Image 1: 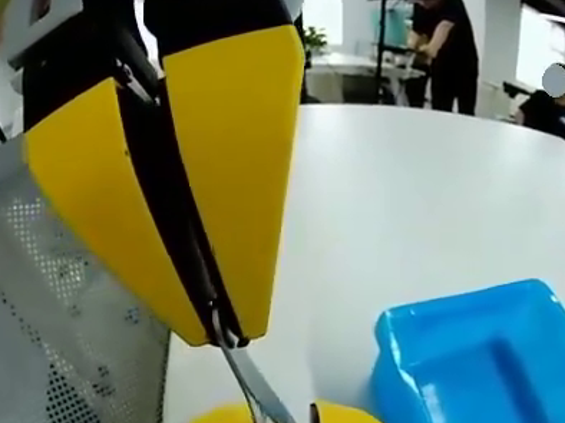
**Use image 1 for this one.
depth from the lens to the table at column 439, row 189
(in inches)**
About 13.3 in.

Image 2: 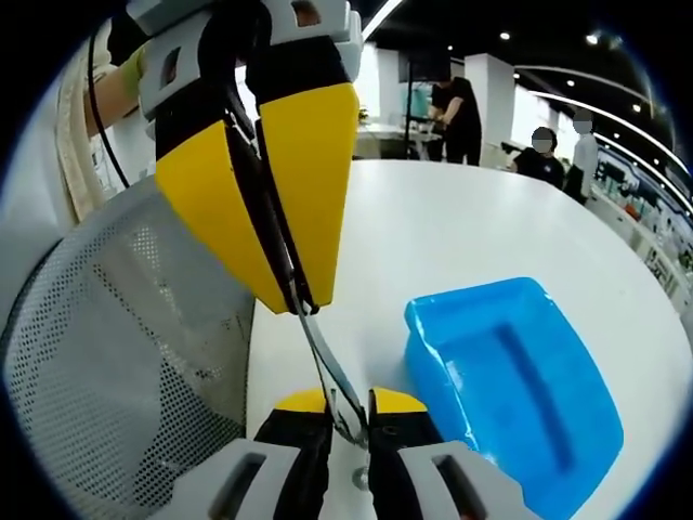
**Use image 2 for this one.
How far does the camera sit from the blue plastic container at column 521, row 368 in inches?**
About 5.4 in.

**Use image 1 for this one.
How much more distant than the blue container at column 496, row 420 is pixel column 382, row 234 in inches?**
About 6.1 in.

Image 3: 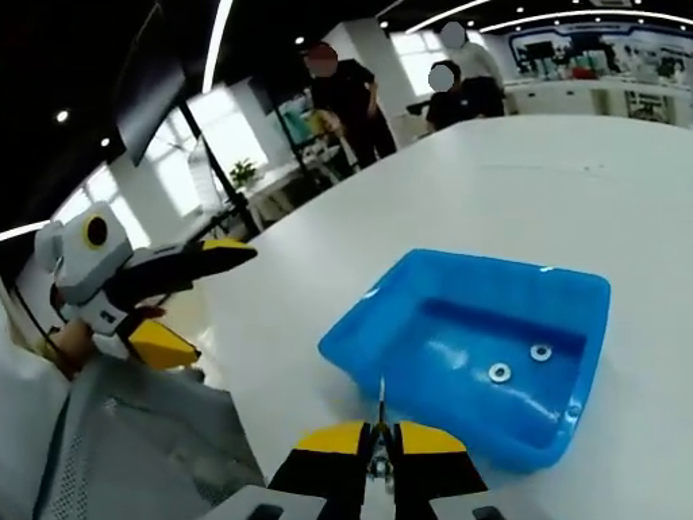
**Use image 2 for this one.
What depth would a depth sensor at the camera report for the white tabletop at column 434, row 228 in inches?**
About 12.5 in.

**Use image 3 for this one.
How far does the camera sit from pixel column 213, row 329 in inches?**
About 17.0 in.

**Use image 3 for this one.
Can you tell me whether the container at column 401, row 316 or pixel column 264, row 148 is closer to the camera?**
The container at column 401, row 316.

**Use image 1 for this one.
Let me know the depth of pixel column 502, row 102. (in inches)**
About 98.7 in.

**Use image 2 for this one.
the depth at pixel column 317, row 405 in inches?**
About 3.3 in.

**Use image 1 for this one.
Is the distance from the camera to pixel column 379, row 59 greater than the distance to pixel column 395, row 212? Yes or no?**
Yes.

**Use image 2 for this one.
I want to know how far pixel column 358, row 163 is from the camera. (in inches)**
About 24.7 in.

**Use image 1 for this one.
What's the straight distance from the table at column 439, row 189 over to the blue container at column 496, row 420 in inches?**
About 11.0 in.

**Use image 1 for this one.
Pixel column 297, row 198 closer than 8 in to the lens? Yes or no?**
No.

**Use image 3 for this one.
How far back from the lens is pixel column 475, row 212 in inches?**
About 14.5 in.

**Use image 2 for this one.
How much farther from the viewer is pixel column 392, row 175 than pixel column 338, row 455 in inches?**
About 16.4 in.

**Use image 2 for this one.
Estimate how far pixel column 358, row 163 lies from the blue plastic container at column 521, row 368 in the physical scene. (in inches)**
About 25.7 in.

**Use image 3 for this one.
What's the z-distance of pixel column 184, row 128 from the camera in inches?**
About 131.3 in.

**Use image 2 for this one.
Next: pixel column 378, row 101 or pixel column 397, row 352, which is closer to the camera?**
Pixel column 397, row 352.

